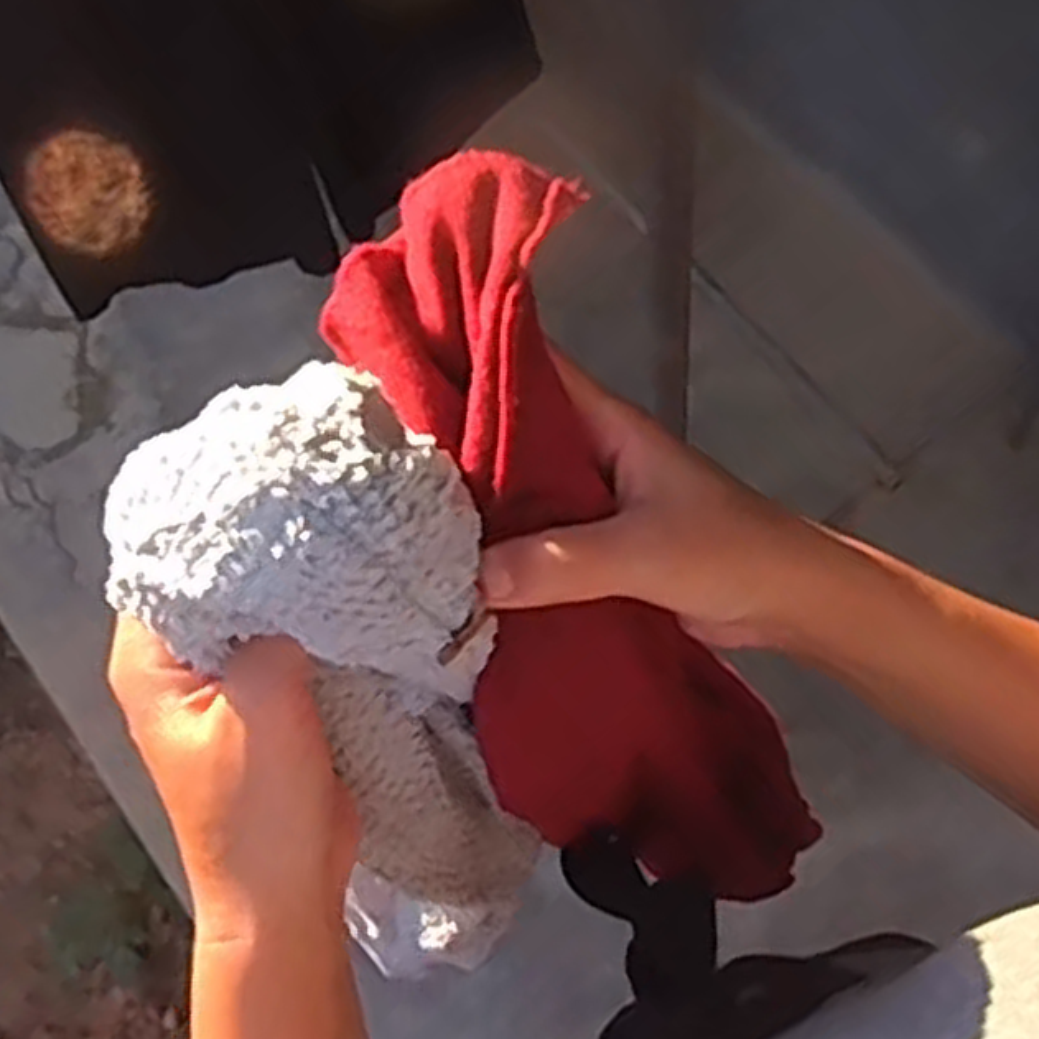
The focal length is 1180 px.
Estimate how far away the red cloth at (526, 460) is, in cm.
44.1
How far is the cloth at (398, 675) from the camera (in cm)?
39.7
